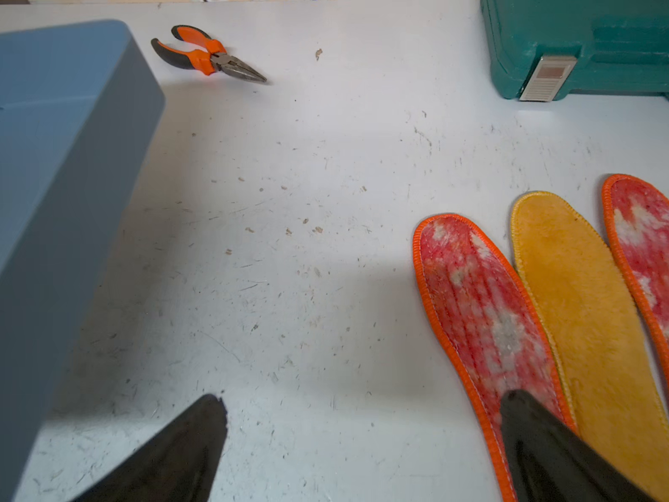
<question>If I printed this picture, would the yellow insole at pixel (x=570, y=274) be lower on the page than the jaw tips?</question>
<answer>no</answer>
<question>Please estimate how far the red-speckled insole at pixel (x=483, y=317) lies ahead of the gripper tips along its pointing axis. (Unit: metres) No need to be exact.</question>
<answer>0.11 m</answer>
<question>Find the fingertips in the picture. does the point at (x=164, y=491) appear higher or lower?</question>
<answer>lower</answer>
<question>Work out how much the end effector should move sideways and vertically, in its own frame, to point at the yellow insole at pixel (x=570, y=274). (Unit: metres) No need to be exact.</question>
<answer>0.16 m right; 0.03 m down</answer>
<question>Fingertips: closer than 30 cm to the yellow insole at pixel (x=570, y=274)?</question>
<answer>yes</answer>
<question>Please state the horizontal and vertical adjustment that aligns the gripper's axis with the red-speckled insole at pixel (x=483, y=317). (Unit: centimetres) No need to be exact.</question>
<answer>9 cm right; 5 cm down</answer>
